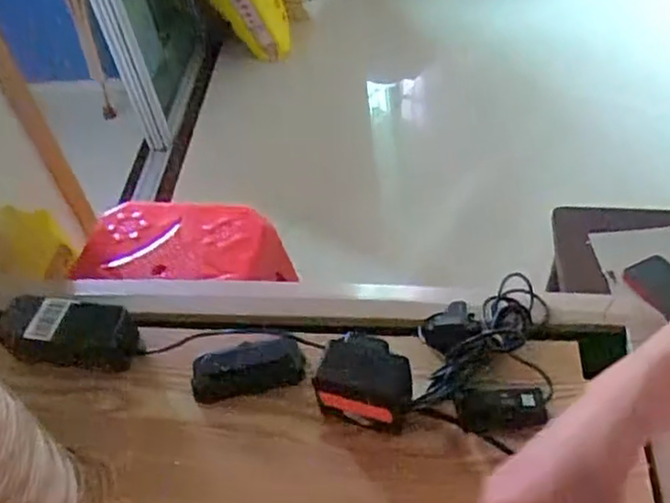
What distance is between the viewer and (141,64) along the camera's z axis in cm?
212.4

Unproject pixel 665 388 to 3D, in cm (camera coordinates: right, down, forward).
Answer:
(18.9, 7.8, 39.1)

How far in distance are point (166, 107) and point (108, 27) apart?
31.4 cm

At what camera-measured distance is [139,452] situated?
648 mm

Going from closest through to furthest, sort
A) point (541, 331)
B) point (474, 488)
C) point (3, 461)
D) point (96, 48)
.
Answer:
point (3, 461) < point (474, 488) < point (541, 331) < point (96, 48)

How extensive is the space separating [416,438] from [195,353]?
0.237m

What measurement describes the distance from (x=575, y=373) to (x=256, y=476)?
30.7 cm

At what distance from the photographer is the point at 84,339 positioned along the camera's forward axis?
69.1 centimetres

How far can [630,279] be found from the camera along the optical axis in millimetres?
1123

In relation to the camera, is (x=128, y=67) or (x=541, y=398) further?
(x=128, y=67)

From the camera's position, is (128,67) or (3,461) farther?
(128,67)

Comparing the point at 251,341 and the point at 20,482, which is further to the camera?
the point at 251,341

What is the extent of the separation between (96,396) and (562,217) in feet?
2.889

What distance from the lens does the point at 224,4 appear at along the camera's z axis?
2.324 m

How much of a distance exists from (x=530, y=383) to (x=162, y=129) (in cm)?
195.8

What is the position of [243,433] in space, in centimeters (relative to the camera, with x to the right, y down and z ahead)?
(-8.7, 17.4, 65.1)

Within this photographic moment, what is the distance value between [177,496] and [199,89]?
1843 millimetres

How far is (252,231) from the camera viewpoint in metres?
1.076

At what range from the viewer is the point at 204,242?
1.062 meters

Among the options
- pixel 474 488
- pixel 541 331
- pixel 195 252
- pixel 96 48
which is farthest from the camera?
pixel 96 48

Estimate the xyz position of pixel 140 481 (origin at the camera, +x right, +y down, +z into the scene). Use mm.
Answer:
(-179, 212, 630)

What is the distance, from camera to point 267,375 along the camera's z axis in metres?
0.681

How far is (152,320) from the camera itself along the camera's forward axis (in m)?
0.751
